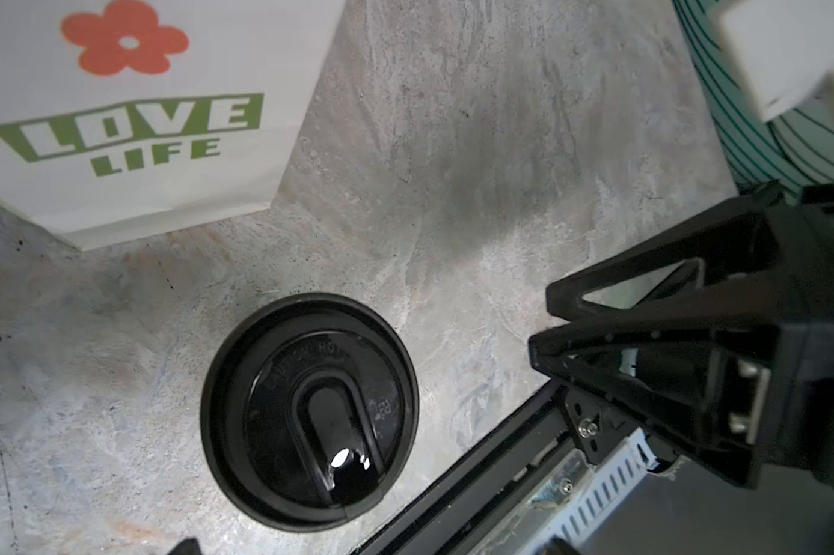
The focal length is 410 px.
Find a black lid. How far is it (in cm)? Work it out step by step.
Pixel: (312, 390)
Edge pixels: (201, 411), (417, 411)
Span in pixels = 417 − 201 = 216 px
Actual span ≈ 8.3 cm
Distance from the camera = focal length × actual span ÷ span in pixels = 410 × 8.3 ÷ 216 = 15.8 cm
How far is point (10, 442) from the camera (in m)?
0.213
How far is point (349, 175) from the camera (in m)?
0.285
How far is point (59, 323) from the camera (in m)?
0.222
